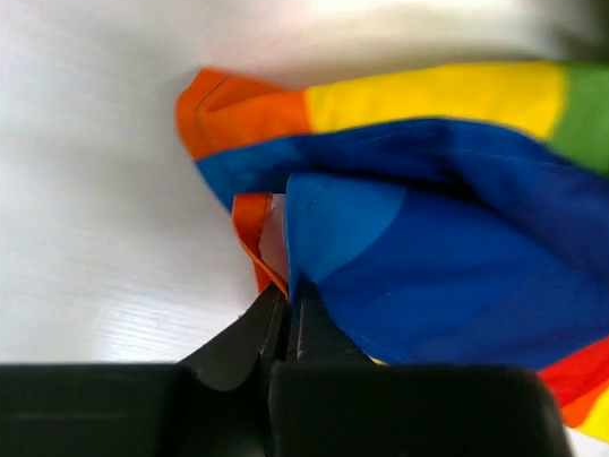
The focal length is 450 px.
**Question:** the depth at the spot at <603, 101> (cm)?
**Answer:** Looks like 13.8 cm.

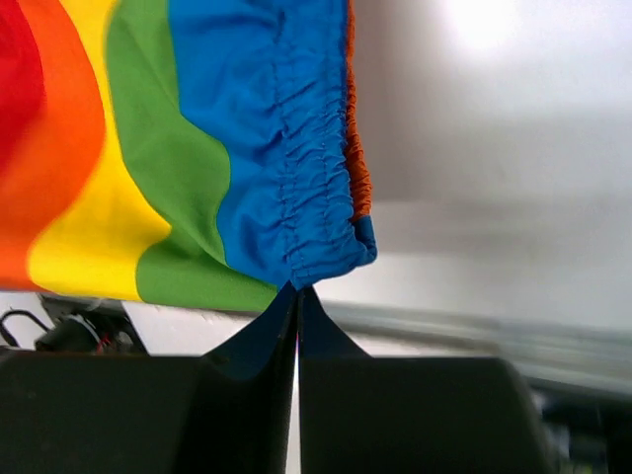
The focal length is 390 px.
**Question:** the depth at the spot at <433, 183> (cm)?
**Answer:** Looks like 23.2 cm.

